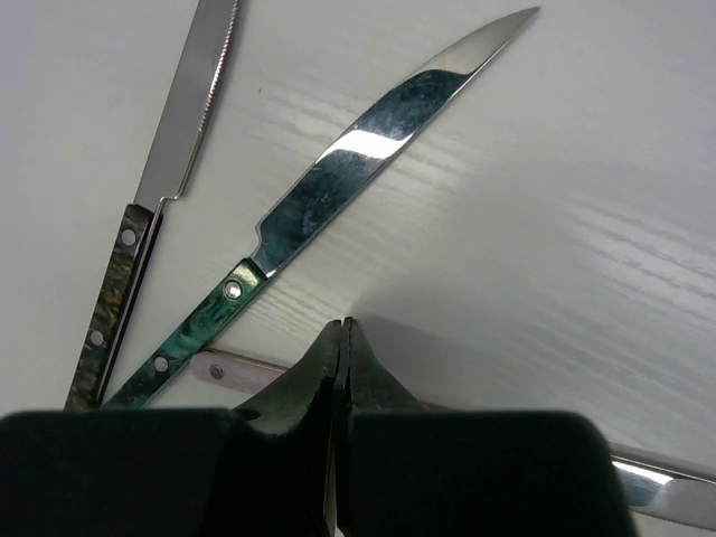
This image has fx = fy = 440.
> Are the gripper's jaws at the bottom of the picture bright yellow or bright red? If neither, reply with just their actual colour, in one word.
Black
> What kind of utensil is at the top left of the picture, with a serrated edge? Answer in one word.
Knife
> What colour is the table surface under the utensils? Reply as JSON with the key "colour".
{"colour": "white"}
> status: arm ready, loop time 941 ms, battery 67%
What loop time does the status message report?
The reported loop time is 941 ms.
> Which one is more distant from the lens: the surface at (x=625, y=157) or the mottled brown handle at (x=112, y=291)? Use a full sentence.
Of the two, the surface at (x=625, y=157) and the mottled brown handle at (x=112, y=291), the farther is the mottled brown handle at (x=112, y=291).
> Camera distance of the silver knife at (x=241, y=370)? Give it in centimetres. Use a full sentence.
The depth at the silver knife at (x=241, y=370) is 16.4 cm.
